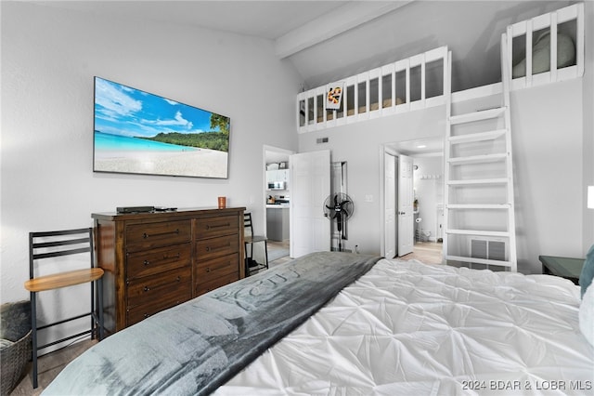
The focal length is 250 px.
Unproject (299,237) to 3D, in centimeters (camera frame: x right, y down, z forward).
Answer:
(4, 71, 446)

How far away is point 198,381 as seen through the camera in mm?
685

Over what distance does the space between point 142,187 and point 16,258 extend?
0.98 meters

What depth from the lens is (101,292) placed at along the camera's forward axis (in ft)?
6.07

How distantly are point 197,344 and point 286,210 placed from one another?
16.9ft

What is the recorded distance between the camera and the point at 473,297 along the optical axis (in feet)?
4.09

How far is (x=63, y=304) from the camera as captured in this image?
1.95 m

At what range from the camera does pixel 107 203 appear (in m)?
2.17

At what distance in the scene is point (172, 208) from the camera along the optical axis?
2.46m

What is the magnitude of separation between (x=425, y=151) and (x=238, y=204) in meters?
4.23

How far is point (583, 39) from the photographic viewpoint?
8.04ft

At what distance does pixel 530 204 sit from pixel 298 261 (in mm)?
2781

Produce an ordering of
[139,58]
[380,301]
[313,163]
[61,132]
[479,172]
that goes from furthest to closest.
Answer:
[313,163], [479,172], [139,58], [61,132], [380,301]

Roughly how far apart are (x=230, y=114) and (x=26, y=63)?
1.87 m

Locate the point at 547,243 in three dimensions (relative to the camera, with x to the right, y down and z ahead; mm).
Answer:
(2721, 490, 2697)

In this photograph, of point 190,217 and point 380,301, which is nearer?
point 380,301

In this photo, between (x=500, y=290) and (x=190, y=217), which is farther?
(x=190, y=217)

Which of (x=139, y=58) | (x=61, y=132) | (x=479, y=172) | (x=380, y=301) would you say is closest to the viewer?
(x=380, y=301)

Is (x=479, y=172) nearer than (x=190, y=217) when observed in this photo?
No

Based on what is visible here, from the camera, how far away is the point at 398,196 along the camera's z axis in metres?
4.52

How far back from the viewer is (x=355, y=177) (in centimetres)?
410

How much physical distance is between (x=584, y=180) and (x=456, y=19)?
2.39 meters

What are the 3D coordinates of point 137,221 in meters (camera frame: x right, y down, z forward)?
(-1.23, 0.18, 1.91)
